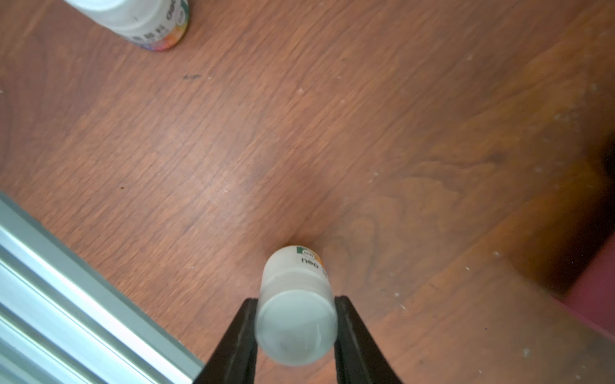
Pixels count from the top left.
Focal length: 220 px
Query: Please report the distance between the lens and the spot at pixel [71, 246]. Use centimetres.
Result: roughly 12.0 centimetres
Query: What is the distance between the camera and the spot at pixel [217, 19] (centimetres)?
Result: roughly 9.9 centimetres
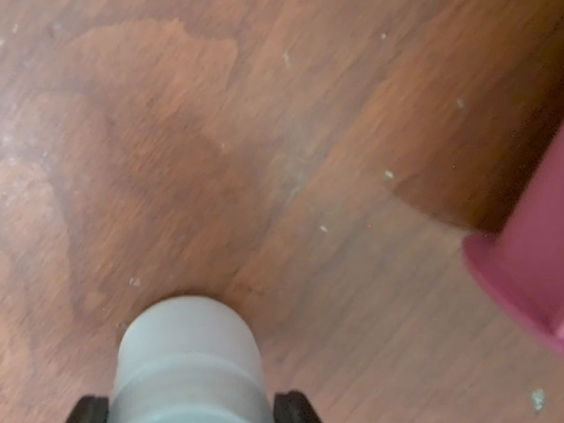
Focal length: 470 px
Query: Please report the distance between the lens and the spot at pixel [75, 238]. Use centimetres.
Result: roughly 10.2 centimetres
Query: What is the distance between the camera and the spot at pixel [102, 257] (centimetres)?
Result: roughly 10.5 centimetres
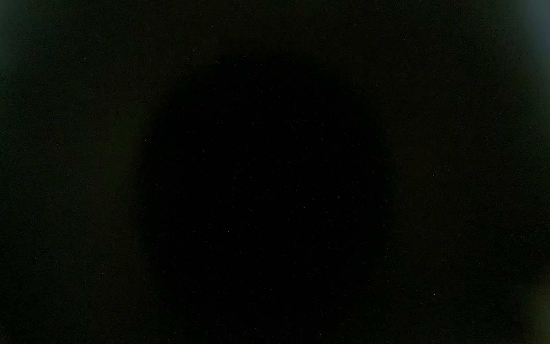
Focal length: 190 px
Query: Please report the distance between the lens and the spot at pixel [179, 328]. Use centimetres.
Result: roughly 4.2 centimetres
